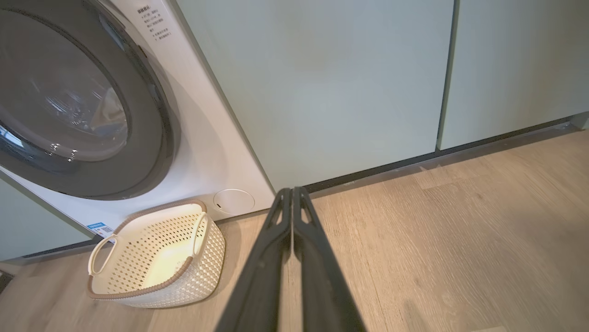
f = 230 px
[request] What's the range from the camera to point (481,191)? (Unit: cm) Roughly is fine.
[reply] Roughly 52 centimeters.
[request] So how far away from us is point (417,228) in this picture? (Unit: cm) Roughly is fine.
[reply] 50 centimeters from the camera.
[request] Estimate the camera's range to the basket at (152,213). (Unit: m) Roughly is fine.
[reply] Close to 0.60 meters.
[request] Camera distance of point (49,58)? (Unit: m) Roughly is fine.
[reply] I'd say 0.35 meters.
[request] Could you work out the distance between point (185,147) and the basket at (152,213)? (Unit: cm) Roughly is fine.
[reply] 25 centimeters or so.
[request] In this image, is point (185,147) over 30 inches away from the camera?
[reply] no
